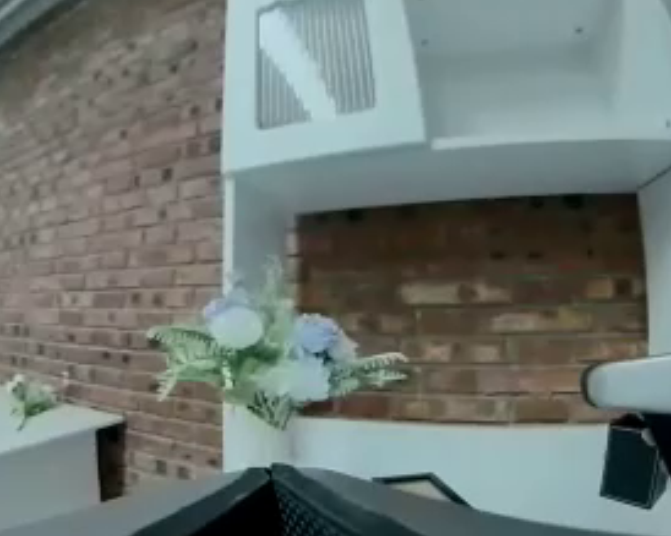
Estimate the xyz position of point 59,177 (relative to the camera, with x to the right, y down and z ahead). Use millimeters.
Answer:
(-931, -330, 1035)

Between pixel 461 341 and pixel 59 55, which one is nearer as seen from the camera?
pixel 461 341

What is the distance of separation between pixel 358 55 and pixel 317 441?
0.668 m

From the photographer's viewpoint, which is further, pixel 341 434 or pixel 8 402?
pixel 8 402

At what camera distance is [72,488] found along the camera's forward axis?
0.678 metres

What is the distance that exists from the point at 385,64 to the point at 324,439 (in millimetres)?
642

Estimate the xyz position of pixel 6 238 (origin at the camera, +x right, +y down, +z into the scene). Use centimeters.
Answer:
(-126.5, -13.1, 108.6)

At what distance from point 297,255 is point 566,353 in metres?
0.580

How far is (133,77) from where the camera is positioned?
0.999 meters

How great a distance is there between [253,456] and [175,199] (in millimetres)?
776

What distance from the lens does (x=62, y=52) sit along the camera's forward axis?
3.709 feet

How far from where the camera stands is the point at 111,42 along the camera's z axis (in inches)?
41.44

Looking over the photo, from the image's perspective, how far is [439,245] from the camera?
0.751 metres

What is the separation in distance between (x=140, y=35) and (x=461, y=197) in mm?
1133

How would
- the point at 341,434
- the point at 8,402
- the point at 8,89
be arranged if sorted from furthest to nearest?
the point at 8,89
the point at 8,402
the point at 341,434

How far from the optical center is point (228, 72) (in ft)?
1.781

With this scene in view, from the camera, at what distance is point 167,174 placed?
920 millimetres

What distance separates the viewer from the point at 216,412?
81.6 centimetres

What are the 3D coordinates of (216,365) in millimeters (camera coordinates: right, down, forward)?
(-95, 81, 285)

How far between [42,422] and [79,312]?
0.355m

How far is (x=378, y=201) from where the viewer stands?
2.315ft

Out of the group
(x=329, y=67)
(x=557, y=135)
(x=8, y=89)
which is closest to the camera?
(x=557, y=135)

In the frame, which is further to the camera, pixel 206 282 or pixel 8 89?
pixel 8 89
